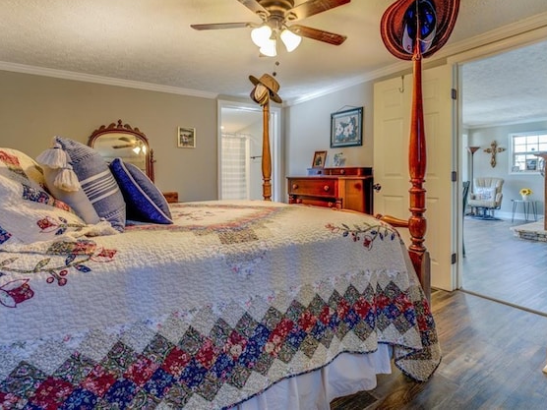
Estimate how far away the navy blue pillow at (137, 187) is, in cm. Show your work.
Endpoints: (112, 160), (171, 223)
Physical size: about 37.4 cm
Apparent size = sqrt((171 - 112)^2 + (223 - 160)^2) = 86 px
Focal length: about 320 px
Depth = focal length * physical size / apparent size = 320 * 37.4 / 86 = 139.2 cm
